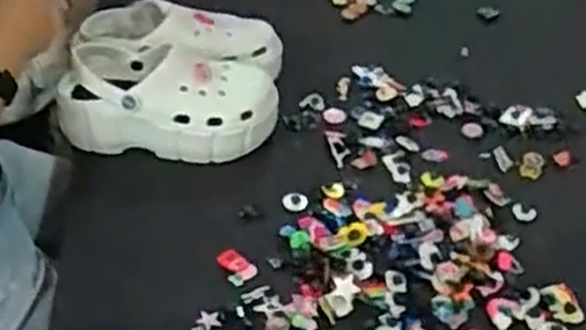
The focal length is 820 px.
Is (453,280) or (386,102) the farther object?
(386,102)

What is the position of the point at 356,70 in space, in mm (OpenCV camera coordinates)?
(79, -121, 1063)

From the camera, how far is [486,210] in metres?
0.884

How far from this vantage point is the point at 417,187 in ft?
2.986

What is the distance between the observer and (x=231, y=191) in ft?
3.054

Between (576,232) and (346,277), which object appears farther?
(576,232)

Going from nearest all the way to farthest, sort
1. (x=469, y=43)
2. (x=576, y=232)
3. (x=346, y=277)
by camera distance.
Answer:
(x=346, y=277) < (x=576, y=232) < (x=469, y=43)

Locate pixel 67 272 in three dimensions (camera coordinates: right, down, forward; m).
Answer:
(-0.289, 0.138, 1.019)

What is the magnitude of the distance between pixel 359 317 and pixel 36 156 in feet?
1.910

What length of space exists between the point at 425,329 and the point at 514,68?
1.597 feet

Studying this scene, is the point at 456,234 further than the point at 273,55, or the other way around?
the point at 273,55

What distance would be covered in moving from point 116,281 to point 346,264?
352 mm

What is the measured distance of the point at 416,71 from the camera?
1.136 m

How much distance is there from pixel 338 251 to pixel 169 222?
0.250m

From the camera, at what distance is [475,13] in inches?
46.63

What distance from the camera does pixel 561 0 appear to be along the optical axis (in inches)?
47.50

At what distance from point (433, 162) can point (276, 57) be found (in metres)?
0.233

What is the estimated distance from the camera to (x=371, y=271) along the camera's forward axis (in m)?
0.794

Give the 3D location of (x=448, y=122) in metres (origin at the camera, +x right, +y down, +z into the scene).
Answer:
(0.185, -0.051, 1.009)

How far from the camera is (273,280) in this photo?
2.568 feet

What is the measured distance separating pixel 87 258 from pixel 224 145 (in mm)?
259

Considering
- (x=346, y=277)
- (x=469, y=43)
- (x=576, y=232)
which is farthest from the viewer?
(x=469, y=43)

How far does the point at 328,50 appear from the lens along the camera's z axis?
114.2 cm
